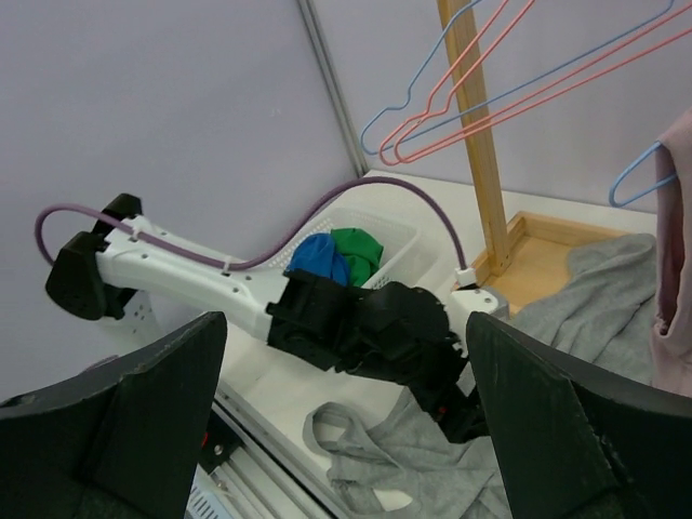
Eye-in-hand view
Depth reading at the pink garment located at x=671, y=334?
41.7 cm
Please report the left/right offset of the pink garment located at x=671, y=334 from the gripper.
right by 32.3 cm
